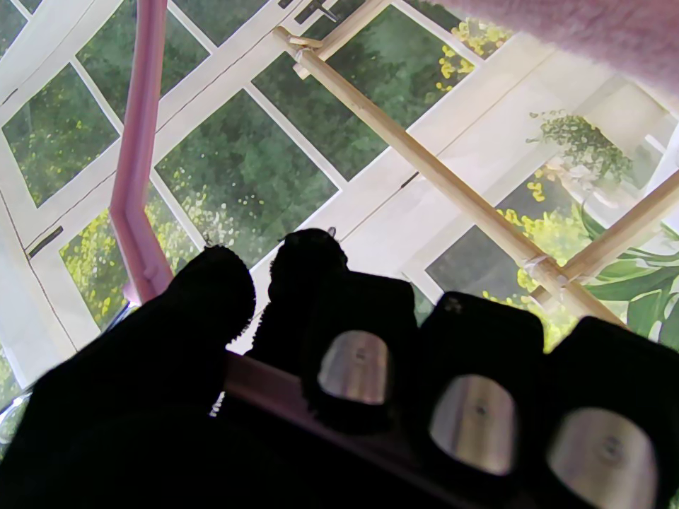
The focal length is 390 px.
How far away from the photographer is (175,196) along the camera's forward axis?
0.512m

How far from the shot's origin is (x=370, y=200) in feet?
1.592

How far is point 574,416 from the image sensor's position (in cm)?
6.4

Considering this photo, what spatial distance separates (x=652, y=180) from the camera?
1.378ft

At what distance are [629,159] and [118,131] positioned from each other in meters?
0.648

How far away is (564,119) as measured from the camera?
1.467 ft

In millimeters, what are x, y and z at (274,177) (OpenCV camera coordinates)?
(-85, -100, 495)

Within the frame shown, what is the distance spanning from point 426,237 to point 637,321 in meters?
0.224

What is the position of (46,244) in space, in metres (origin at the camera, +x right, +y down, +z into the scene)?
(-0.433, -0.014, 0.530)

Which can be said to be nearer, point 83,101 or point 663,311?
point 663,311

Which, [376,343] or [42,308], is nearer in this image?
[376,343]

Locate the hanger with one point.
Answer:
(134, 156)

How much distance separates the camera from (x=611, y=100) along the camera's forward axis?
1.443 ft

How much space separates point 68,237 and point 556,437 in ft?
2.077

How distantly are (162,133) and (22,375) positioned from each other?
1.264 feet

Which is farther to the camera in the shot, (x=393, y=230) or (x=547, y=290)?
(x=393, y=230)

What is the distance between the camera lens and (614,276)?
16.50 inches

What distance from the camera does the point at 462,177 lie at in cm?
46.3
